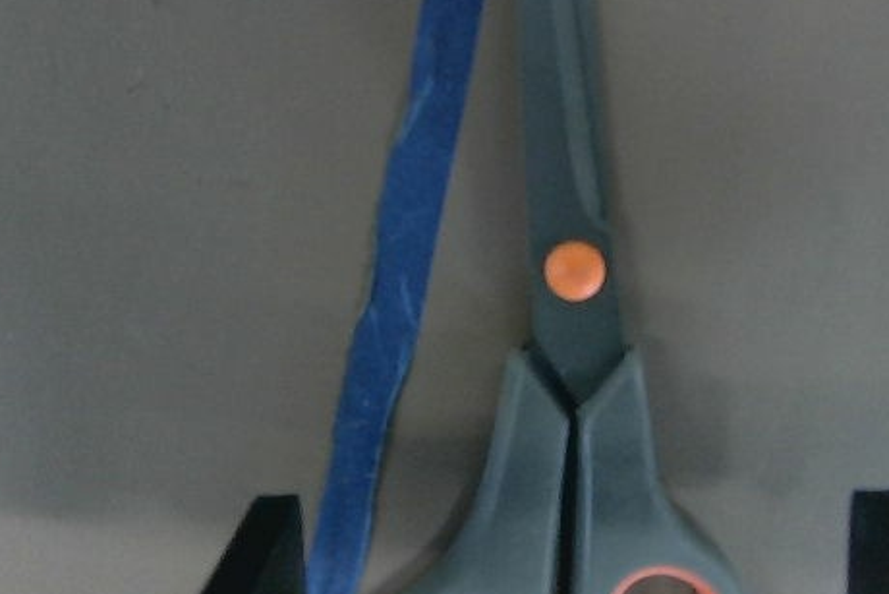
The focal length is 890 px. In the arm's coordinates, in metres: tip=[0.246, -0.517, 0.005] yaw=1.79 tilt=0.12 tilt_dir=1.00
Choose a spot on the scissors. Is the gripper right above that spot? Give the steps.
Scissors: pixel (574, 519)
Where the gripper would land: (569, 514)
Error right in the image ~ 0.001 m
Error up in the image ~ -0.001 m
Image right, in the arm's axes = (cos(yaw), sin(yaw)) = (cos(1.79), sin(1.79)) = (-0.217, 0.976)
Image up, in the arm's axes = (-sin(yaw), cos(yaw)) = (-0.976, -0.217)
Move = error right * image right + error up * image up = 0.001 * (-0.217, 0.976) + (-0.001) * (-0.976, -0.217) = (0.001, 0.001) m
Target = tip + move = (0.246, -0.517) + (0.001, 0.001) = (0.247, -0.516) m
Length of the move = sqrt(0.001**2 + 0.001**2) = 0.001 m
Lined up (within 0.02 m)? 0.001 < 0.02, so yes
